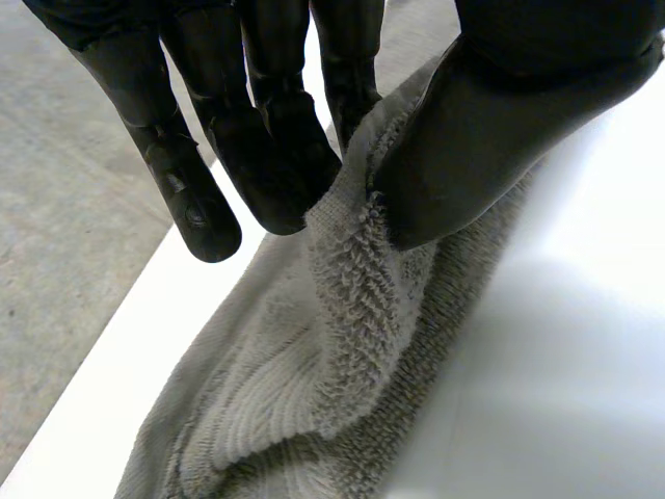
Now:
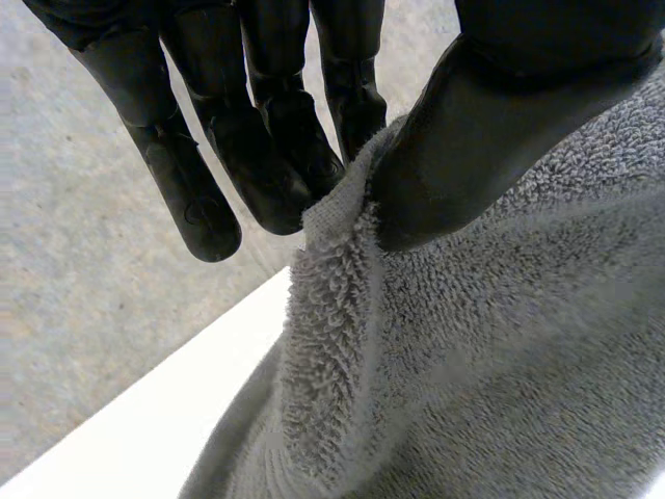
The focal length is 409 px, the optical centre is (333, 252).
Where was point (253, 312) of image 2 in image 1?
[163, 265]
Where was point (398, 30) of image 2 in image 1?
out of view
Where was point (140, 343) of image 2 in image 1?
[55, 342]
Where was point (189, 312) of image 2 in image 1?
[96, 292]
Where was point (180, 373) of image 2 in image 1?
[109, 352]
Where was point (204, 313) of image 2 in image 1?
[113, 287]
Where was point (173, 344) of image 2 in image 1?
[93, 330]
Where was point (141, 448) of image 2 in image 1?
[91, 435]
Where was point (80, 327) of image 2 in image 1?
out of view
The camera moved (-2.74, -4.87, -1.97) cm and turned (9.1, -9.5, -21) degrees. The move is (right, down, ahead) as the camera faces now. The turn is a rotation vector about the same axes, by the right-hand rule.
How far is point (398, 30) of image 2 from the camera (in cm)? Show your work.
In image 1: out of view, so can't triangulate
Estimated depth ≈ 82.9 cm
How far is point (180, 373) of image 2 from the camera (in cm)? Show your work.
In image 1: (109, 352)
Lens distortion: small
With the camera's turn undone = (109, 352) rotated by (-9.1, 9.5, 21) degrees = (153, 339)
Disparity in y = 339 - 373 = -34 px
Pixels from centre = 339 - 252 = 87 px
Depth = (focal length · move down - pixels from centre · move ahead) / disparity = (409 · (-4.87) - 87 · (-1.97)) / (-34) = (-1991.83 - (-171.39)) / (-34) = -1820.44 / (-34) = 53.5 cm
